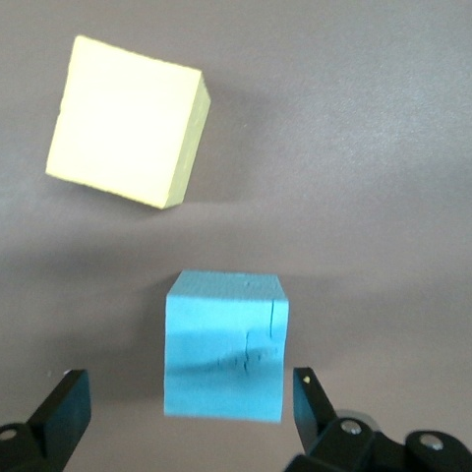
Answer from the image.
### Left or right: which way must the jaws travel to line up with the blue block near (226, 344)?
1: right
2: left
1

